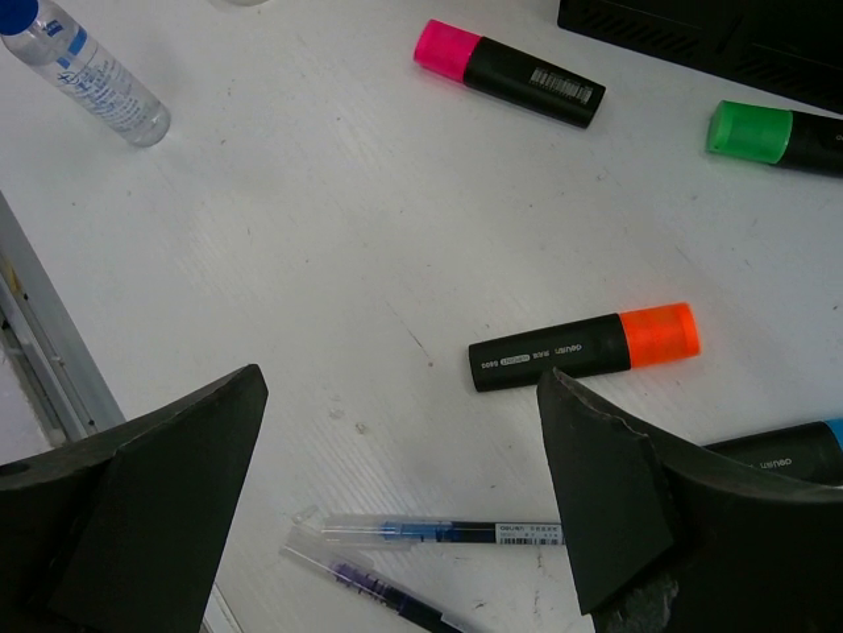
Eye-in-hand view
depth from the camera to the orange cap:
0.235 m
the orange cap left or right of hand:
right
